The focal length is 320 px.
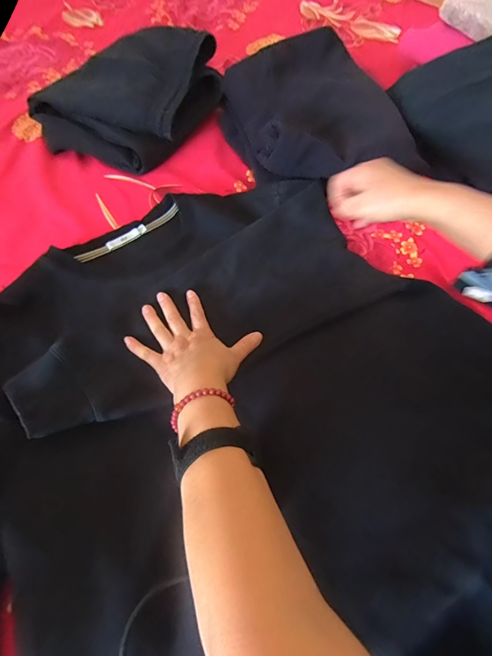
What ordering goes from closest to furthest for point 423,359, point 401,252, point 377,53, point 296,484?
point 296,484, point 423,359, point 401,252, point 377,53

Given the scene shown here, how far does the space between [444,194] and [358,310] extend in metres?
0.16

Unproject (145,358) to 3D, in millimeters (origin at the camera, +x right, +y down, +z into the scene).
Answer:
(-124, 38, 399)

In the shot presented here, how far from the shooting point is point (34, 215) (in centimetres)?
51.6

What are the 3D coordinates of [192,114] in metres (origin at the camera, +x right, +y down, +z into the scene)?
(-0.098, -0.391, 0.591)

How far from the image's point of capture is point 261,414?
355 millimetres

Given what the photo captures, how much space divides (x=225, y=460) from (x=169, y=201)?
0.41 m

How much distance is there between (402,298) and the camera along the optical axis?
1.452 feet

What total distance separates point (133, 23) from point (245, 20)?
0.31 metres

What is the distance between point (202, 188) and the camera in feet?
1.86

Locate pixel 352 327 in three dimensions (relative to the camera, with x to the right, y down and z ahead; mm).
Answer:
(138, 0, 416)

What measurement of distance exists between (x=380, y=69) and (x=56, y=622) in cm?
111.0

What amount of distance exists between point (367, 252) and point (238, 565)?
47.6 cm

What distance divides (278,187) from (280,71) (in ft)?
0.75

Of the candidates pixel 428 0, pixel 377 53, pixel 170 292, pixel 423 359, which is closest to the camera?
pixel 423 359

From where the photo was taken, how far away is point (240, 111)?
23.16 inches

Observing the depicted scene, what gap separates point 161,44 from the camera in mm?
596

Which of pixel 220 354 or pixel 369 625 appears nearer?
pixel 369 625

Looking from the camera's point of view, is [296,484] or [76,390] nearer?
[296,484]

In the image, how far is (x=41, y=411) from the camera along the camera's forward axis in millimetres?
334

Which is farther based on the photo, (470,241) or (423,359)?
(423,359)

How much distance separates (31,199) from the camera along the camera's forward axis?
53.0 centimetres

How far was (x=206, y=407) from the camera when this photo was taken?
0.28 m
